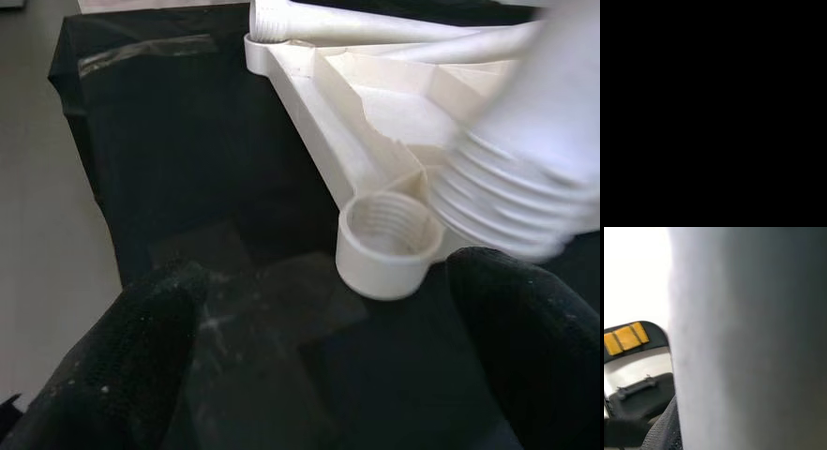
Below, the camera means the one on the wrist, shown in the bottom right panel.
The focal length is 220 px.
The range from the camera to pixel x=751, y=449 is 127 millimetres.
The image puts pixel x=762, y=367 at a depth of 80 millimetres.
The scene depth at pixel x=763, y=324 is 87 millimetres.
